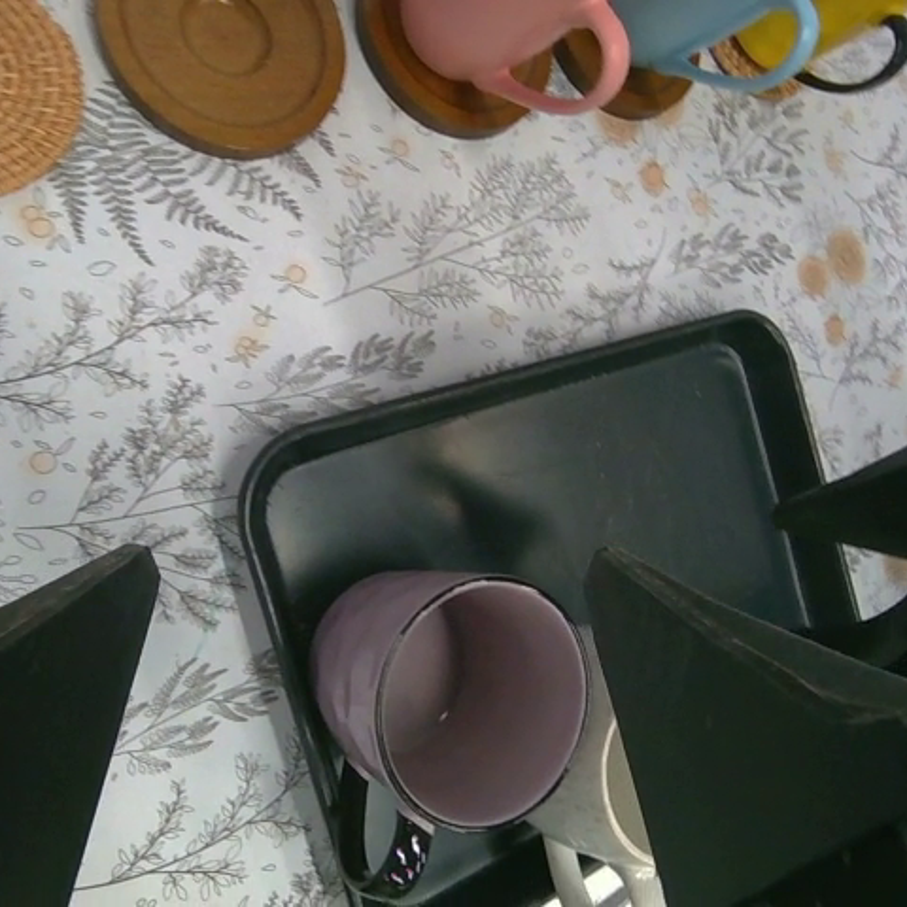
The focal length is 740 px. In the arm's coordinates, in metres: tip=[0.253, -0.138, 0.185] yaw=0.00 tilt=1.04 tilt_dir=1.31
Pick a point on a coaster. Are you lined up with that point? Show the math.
Coaster: pixel (412, 87)
Where the gripper would land if lowered straight down: (201, 549)
Offset right in the picture: about 0.089 m
Offset up in the picture: about 0.220 m
Picture right, in the arm's axes = (cos(yaw), sin(yaw)) = (cos(0.00), sin(0.00)) = (1.000, 0.000)
Picture up, in the arm's axes = (-sin(yaw), cos(yaw)) = (0.000, 1.000)
Move = offset right * picture right + offset up * picture up = 0.089 * (1.000, 0.000) + 0.220 * (0.000, 1.000) = (0.089, 0.220) m
New position = tip + move = (0.253, -0.138) + (0.089, 0.220) = (0.342, 0.082) m
Distance to move = sqrt(0.089^2 + 0.220^2) = 0.237 m
Lined up (within 0.02 m)? 0.237 >= 0.02, so no
